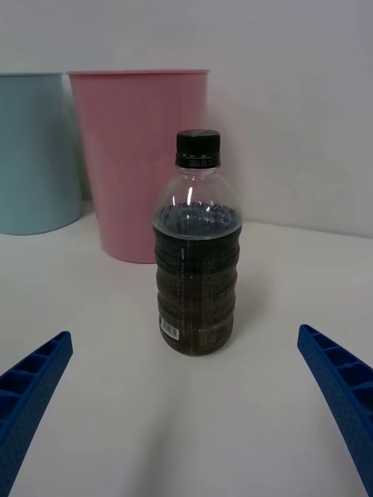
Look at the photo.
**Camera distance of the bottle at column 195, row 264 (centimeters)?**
21.9 centimeters

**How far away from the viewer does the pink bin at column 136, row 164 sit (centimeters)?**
34.0 centimeters

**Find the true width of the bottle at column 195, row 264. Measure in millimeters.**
65 millimeters

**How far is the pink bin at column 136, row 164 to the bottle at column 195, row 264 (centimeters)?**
17.2 centimeters

